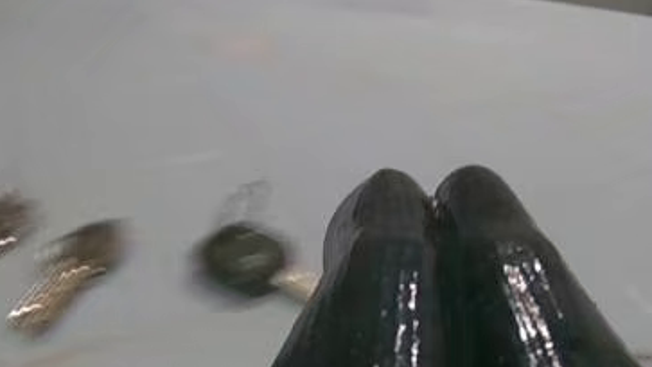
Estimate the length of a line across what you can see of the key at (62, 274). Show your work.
Real size ~ 5.4 cm
Edges: (10, 324), (118, 221)
Size in pixels = sqrt((118 - 10)**2 + (324 - 221)**2) = 149 px
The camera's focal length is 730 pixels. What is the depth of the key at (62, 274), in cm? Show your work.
Depth = focal length * real size / size in pixels = 730 * 5.4 / 149 = 26.5 cm
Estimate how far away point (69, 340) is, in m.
0.232
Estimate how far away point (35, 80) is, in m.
0.434
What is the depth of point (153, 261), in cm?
27.7
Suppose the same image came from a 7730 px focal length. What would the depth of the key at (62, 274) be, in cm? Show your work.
Depth = focal length * real size / size in pixels = 7730 * 5.4 / 149 = 280.1 cm
